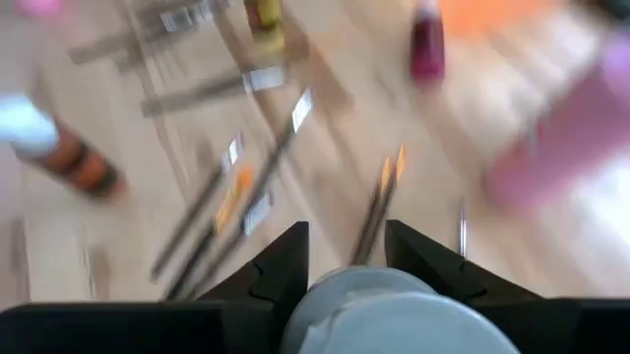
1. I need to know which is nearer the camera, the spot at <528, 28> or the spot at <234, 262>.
That would be the spot at <234, 262>.
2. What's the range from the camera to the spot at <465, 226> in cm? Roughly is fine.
About 26 centimetres from the camera.
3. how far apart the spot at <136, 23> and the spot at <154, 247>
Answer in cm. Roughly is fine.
About 29 centimetres.
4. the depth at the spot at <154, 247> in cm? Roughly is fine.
Somewhere near 26 centimetres.
